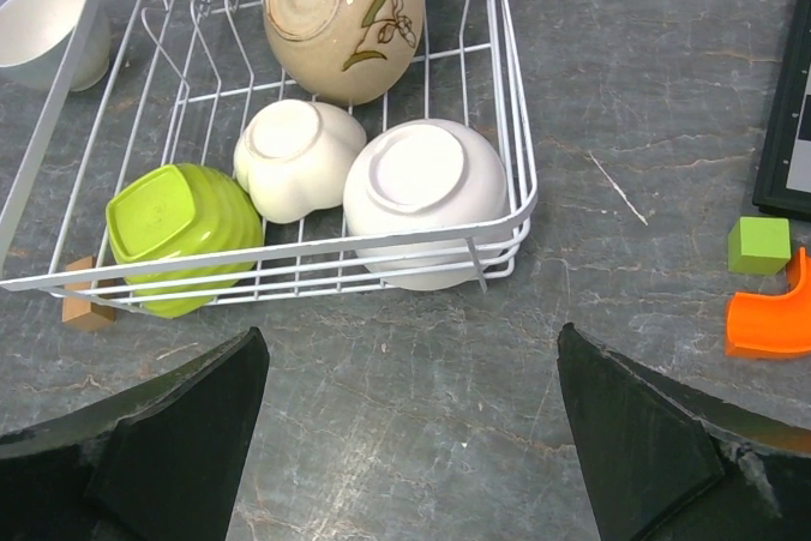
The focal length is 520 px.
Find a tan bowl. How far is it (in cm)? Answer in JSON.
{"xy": [342, 34], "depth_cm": 33.2}
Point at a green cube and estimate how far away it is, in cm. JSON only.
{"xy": [760, 236], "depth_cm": 28.7}
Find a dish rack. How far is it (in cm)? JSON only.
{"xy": [244, 82], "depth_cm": 47.6}
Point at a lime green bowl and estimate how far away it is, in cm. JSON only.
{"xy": [184, 214], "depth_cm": 32.9}
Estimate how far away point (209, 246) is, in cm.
32.9
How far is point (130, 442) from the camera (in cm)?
7.8
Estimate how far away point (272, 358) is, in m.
0.35
